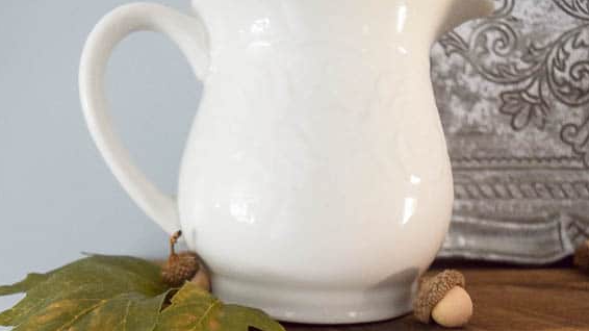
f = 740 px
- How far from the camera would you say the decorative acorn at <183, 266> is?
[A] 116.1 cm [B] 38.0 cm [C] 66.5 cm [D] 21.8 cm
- B
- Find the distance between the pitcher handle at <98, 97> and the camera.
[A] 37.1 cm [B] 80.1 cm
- A
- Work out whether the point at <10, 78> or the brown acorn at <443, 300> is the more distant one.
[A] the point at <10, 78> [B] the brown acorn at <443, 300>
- A
